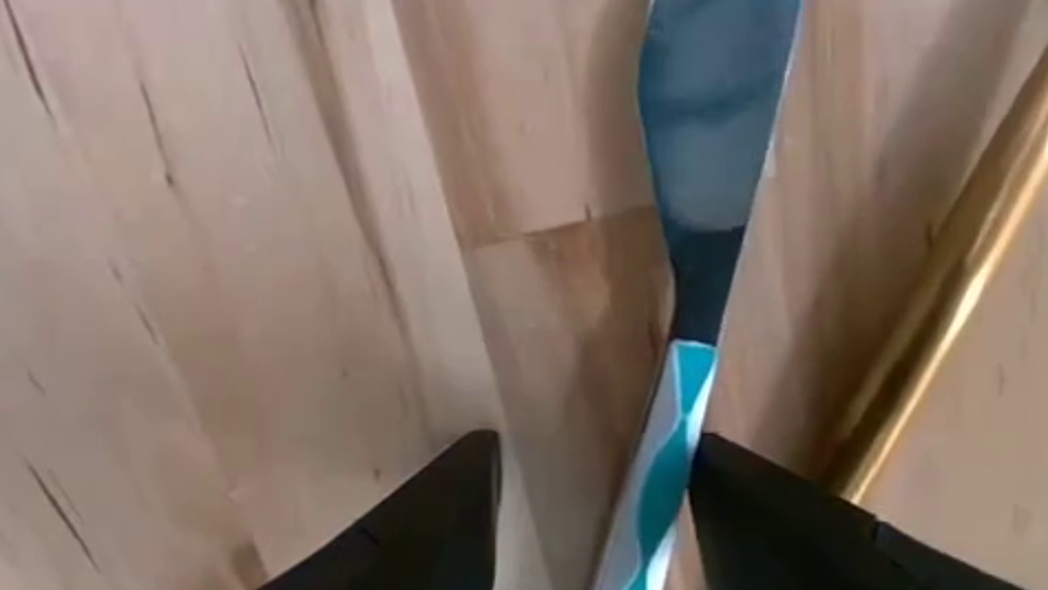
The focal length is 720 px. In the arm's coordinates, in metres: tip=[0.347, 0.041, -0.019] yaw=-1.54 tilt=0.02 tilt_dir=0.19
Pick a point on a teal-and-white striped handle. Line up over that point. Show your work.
Teal-and-white striped handle: at (648, 518)
Spot straight below the gripper: (602, 456)
Error right in the picture ≈ 0.006 m
Error up in the picture ≈ -0.004 m
Picture right, in the arm's axes = (cos(yaw), sin(yaw)) = (cos(-1.54), sin(-1.54)) = (0.031, -1.000)
Picture up, in the arm's axes = (-sin(yaw), cos(yaw)) = (1.000, 0.031)
Move = error right · picture right + error up · picture up = 0.006 · (0.031, -1.000) + (-0.004) · (1.000, 0.031) = (-0.004, -0.006) m
Goal = tip + move = (0.347, 0.041) + (-0.004, -0.006) = (0.343, 0.035) m
Length of the move = √((-0.004)² + (-0.006)²) = 0.007 m
Lined up before moving (within 0.02 m)? 0.007 < 0.02, so yes
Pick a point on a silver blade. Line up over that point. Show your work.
Silver blade: at (717, 71)
Spot straight below the gripper: (602, 456)
Error right in the picture ≈ 0.011 m
Error up in the picture ≈ 0.055 m
Picture right, in the arm's axes = (cos(yaw), sin(yaw)) = (cos(-1.54), sin(-1.54)) = (0.031, -1.000)
Picture up, in the arm's axes = (-sin(yaw), cos(yaw)) = (1.000, 0.031)
Move = error right · picture right + error up · picture up = 0.011 · (0.031, -1.000) + 0.055 · (1.000, 0.031) = (0.055, -0.009) m
Goal = tip + move = (0.347, 0.041) + (0.055, -0.009) = (0.402, 0.032) m
Length of the move = √(0.055² + (-0.009)²) = 0.056 m
Lined up before moving (within 0.02 m)? 0.056 ≥ 0.02, so no
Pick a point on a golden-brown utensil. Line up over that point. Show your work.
Golden-brown utensil: at (982, 226)
Spot straight below the gripper: (602, 456)
Error right in the picture ≈ 0.048 m
Error up in the picture ≈ 0.037 m
Picture right, in the arm's axes = (cos(yaw), sin(yaw)) = (cos(-1.54), sin(-1.54)) = (0.031, -1.000)
Picture up, in the arm's axes = (-sin(yaw), cos(yaw)) = (1.000, 0.031)
Move = error right · picture right + error up · picture up = 0.048 · (0.031, -1.000) + 0.037 · (1.000, 0.031) = (0.038, -0.047) m
Goal = tip + move = (0.347, 0.041) + (0.038, -0.047) = (0.385, -0.006) m
Length of the move = √(0.038² + (-0.047)²) = 0.060 m
Lined up before moving (within 0.02 m)? 0.060 ≥ 0.02, so no
